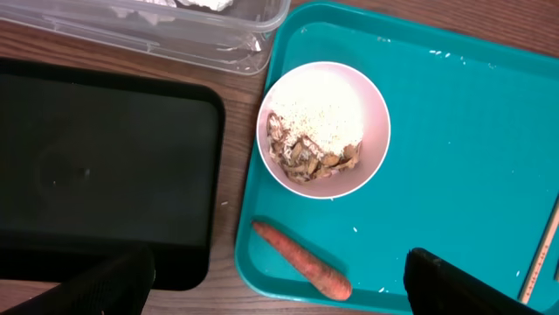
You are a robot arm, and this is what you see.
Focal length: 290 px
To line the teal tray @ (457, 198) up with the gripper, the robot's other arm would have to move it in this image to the left.
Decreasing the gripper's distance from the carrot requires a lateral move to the right.
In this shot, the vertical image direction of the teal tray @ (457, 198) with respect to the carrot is up.
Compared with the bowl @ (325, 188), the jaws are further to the left in the image.
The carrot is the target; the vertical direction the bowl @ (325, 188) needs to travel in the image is down.
